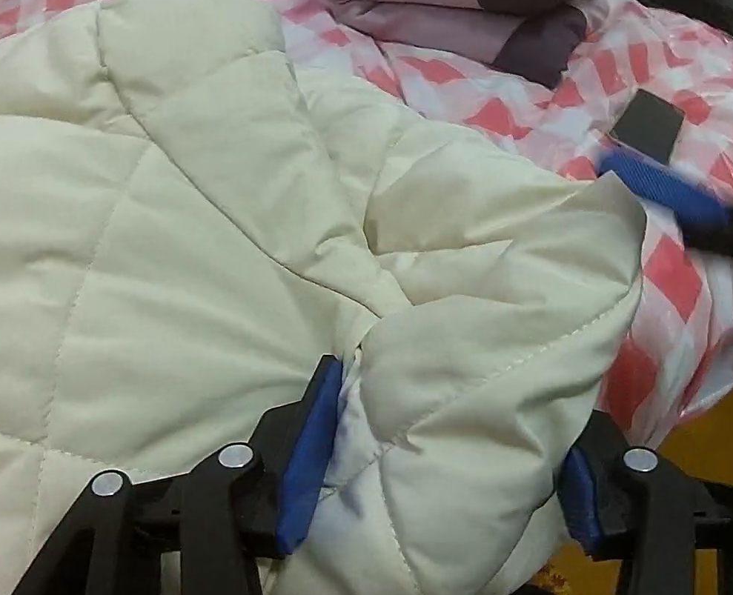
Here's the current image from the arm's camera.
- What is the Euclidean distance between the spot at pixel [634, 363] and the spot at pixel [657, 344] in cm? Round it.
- 3 centimetres
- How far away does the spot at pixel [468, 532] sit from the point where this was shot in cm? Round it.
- 7 centimetres
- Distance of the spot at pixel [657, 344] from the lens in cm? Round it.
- 26 centimetres
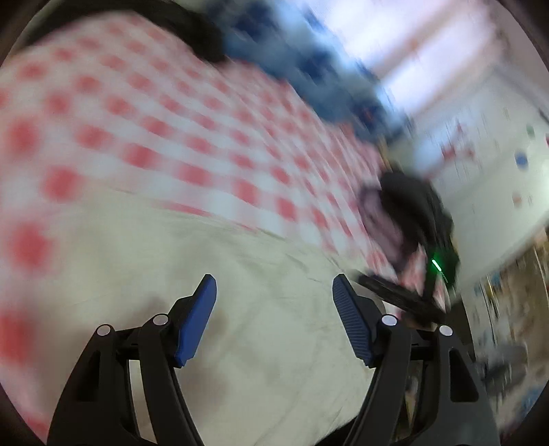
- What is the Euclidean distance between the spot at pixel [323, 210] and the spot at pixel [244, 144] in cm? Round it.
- 27 centimetres
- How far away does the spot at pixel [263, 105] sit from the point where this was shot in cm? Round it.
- 70 centimetres
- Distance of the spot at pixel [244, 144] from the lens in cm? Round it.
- 50 centimetres
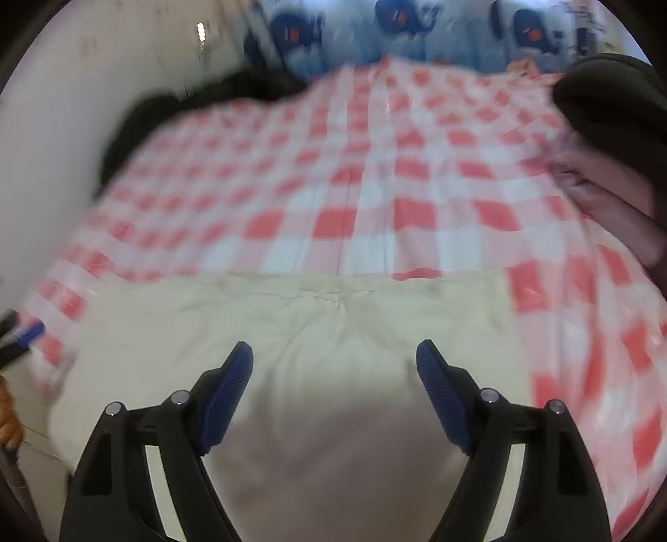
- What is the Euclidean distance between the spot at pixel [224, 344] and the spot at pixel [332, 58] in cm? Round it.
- 101 centimetres
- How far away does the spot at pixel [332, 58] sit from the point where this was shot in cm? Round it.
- 70 centimetres
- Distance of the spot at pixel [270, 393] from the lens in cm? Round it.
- 21 centimetres
